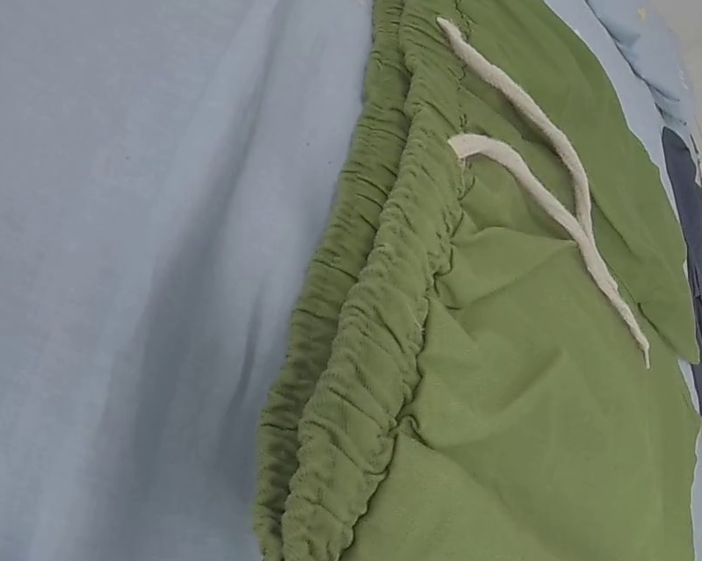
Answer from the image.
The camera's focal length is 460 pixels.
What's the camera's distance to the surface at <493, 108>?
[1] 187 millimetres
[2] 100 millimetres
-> [1]
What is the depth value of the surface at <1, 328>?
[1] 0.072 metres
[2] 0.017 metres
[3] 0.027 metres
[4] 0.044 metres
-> [1]
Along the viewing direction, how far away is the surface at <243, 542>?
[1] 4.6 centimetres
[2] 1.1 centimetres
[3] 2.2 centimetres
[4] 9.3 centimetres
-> [4]
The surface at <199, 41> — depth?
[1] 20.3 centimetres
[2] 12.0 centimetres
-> [2]
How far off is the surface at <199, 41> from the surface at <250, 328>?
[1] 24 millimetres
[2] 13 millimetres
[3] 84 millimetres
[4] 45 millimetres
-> [3]
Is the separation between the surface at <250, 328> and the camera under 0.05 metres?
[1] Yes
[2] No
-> [2]
